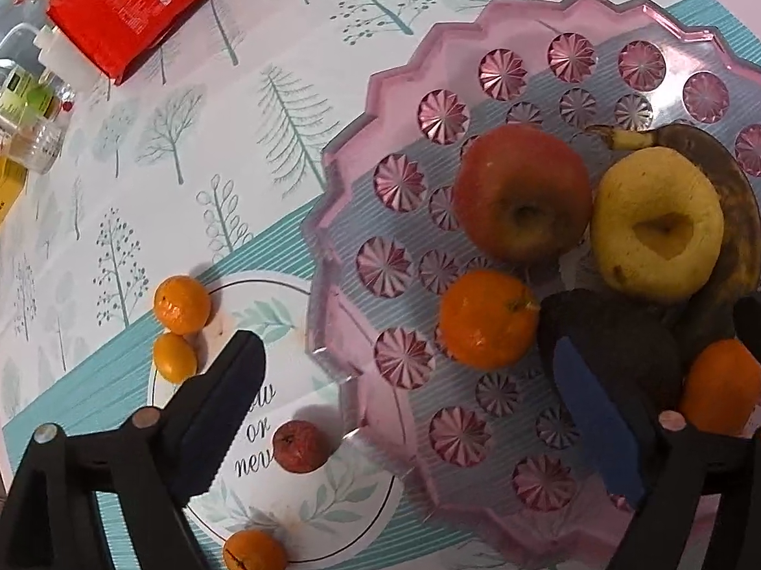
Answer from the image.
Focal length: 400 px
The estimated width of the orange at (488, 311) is 4.2 centimetres.
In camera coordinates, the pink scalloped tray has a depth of 14.8 centimetres.
